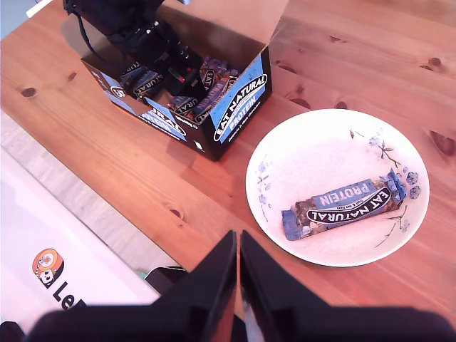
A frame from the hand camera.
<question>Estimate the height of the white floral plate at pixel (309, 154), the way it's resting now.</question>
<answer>I'd say 36 mm.</answer>
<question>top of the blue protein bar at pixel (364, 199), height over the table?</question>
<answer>Its top is 30 mm up.</answer>
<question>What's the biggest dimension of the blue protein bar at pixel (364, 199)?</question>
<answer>Maybe 133 mm.</answer>
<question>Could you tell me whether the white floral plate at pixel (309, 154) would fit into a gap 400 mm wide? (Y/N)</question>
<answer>Y</answer>
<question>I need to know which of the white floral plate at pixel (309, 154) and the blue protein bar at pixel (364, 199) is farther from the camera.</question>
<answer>Looks like the white floral plate.</answer>
